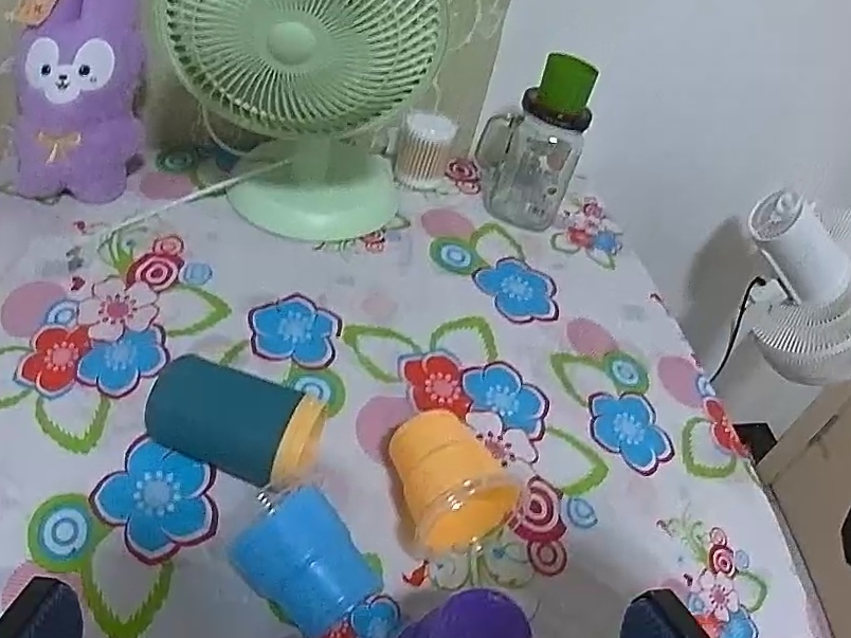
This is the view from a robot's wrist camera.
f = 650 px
**Question:** Name the wider object in real life: the green desk fan seen at <302, 10> or the orange cup seen at <455, 488>.
A: the green desk fan B: the orange cup
**Answer:** A: the green desk fan

**Question:** So if the green desk fan seen at <302, 10> were to go to where the white fan seen at <849, 277> is, what's that move in the camera's left/right, up/down and forward/back?
A: right by 72.9 cm, down by 9.4 cm and forward by 31.3 cm B: left by 72.9 cm, down by 9.4 cm and forward by 31.3 cm C: left by 72.9 cm, up by 9.4 cm and forward by 31.3 cm D: right by 72.9 cm, up by 9.4 cm and forward by 31.3 cm
**Answer:** A: right by 72.9 cm, down by 9.4 cm and forward by 31.3 cm

**Question:** From the camera's point of view, does the white fan seen at <849, 277> need to move closer or farther to get to the orange cup seen at <455, 488>?
A: farther B: closer
**Answer:** B: closer

**Question:** Which way, left or right, should the white fan seen at <849, 277> be dragged across the image to reach the orange cup seen at <455, 488>?
A: left B: right
**Answer:** A: left

